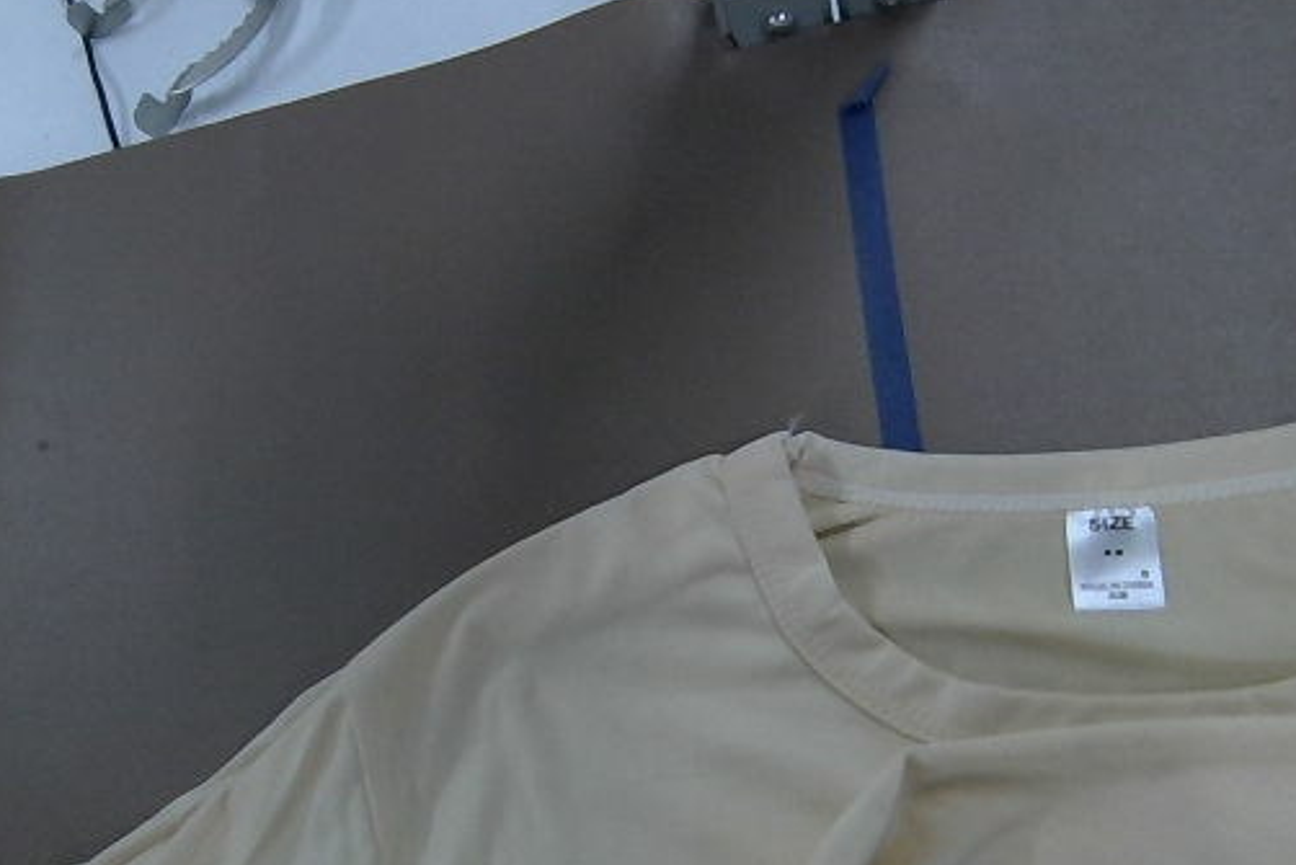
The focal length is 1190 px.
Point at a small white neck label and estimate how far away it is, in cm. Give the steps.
Location: (1113, 543)
Edges: (1111, 506), (1119, 609)
Apparent span = sqrt((1119 - 1111)^2 + (609 - 506)^2) = 103 px
True span ≈ 2.6 cm
Distance = focal length * true span / apparent span = 1190 * 2.6 / 103 = 30.0 cm
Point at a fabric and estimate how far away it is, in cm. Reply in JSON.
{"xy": [752, 824], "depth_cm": 29.6}
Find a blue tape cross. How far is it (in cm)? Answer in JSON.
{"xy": [860, 143], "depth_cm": 34.9}
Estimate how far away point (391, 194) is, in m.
0.395
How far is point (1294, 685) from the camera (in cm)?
27.0
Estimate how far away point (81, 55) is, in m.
0.619
